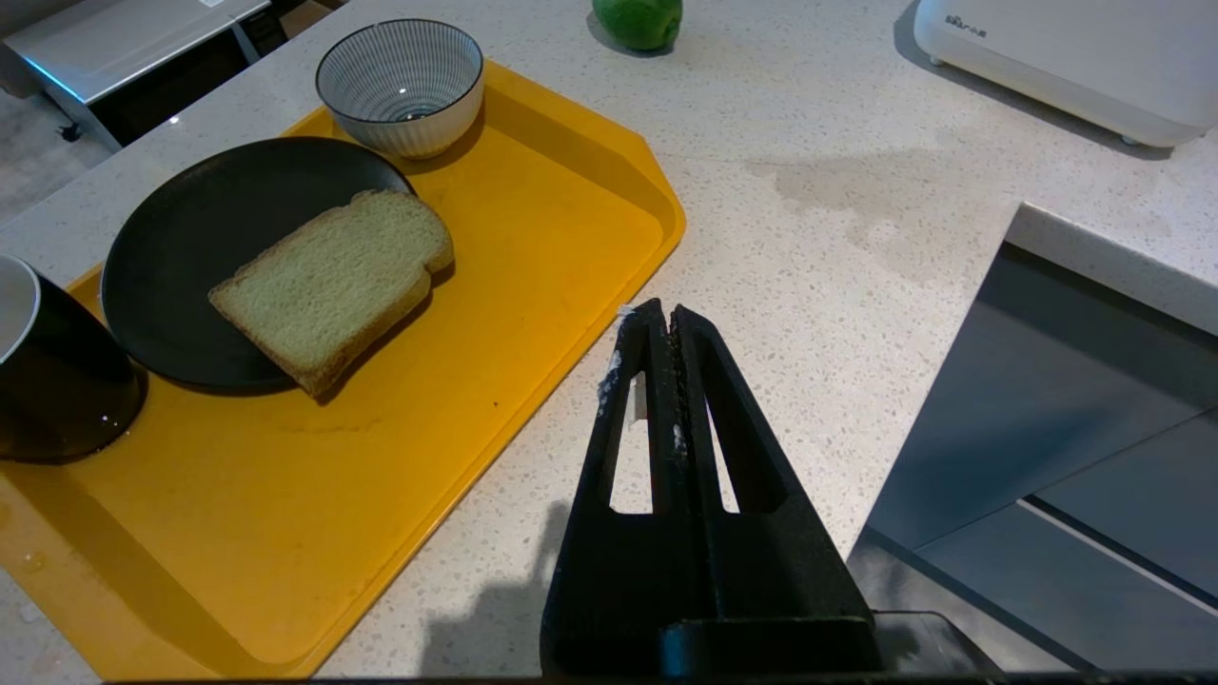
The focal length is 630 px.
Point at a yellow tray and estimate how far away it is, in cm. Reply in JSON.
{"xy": [534, 284], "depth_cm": 41.9}
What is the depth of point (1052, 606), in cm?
90.7
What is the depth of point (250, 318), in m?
0.364
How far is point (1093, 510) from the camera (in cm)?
70.1
